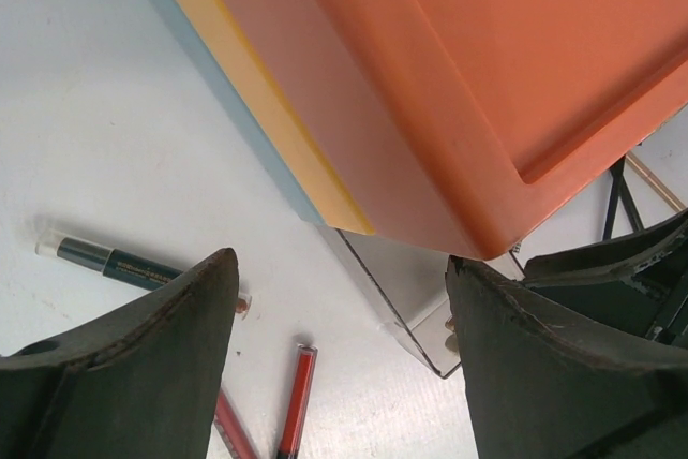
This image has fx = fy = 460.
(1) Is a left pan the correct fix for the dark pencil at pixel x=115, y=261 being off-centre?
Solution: yes
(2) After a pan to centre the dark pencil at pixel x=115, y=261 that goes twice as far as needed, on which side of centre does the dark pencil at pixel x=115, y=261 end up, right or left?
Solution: right
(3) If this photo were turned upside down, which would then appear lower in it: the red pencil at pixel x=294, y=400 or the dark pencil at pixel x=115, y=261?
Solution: the dark pencil
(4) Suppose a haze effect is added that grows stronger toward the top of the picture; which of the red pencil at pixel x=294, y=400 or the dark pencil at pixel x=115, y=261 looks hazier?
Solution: the dark pencil
